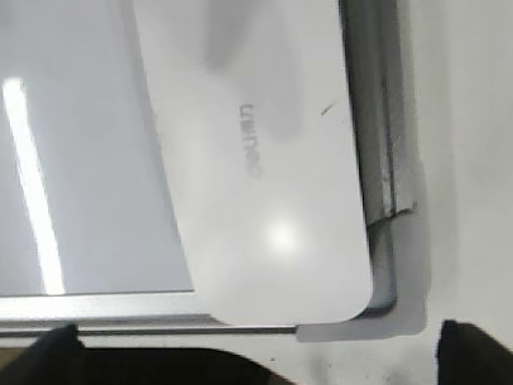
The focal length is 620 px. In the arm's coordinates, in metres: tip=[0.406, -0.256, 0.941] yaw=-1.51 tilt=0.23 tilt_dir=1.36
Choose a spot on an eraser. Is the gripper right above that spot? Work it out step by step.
Eraser: at (260, 143)
Where the gripper would land: (311, 217)
Error right in the picture ≈ -0.018 m
Error up in the picture ≈ 0.023 m
Picture right, in the arm's axes = (cos(yaw), sin(yaw)) = (cos(-1.51), sin(-1.51)) = (0.061, -0.998)
Picture up, in the arm's axes = (-sin(yaw), cos(yaw)) = (0.998, 0.061)
Move = error right × picture right + error up × picture up = -0.018 × (0.061, -0.998) + 0.023 × (0.998, 0.061) = (0.022, 0.019) m
Target = tip + move = (0.406, -0.256) + (0.022, 0.019) = (0.428, -0.237) m
Distance to move = √(0.022² + 0.019²) = 0.029 m
Lined up (within 0.02 m)? 0.029 ≥ 0.02, so no
